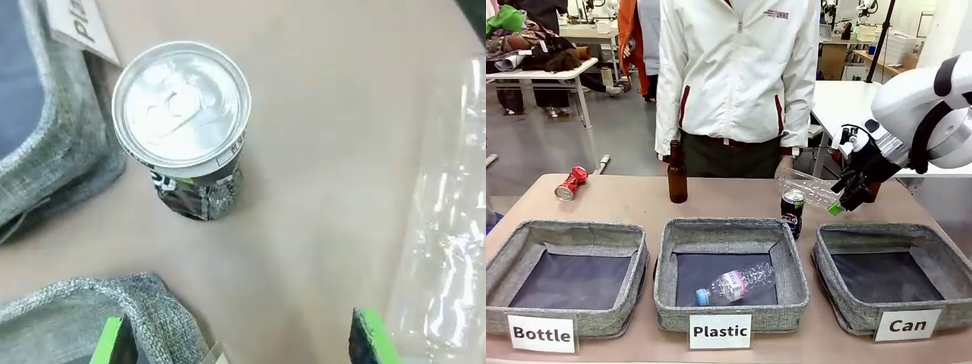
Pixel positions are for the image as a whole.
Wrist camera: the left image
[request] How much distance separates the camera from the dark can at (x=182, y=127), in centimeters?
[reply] 15.0
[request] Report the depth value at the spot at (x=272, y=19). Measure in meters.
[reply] 0.299
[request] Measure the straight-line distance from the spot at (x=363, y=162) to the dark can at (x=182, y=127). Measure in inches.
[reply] 6.5
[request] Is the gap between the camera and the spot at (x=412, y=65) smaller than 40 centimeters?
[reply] Yes.
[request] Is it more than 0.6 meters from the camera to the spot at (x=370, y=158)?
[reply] No.
